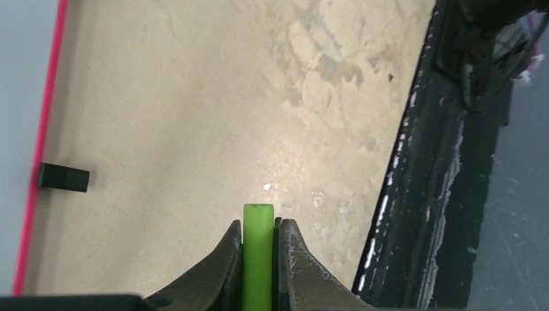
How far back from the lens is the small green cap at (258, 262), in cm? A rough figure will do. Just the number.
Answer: 13
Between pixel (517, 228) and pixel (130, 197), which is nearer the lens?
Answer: pixel (130, 197)
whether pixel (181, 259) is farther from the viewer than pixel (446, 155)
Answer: no
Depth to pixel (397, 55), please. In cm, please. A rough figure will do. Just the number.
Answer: 37
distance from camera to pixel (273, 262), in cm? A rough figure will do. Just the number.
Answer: 13
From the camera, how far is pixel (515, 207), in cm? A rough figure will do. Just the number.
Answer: 38
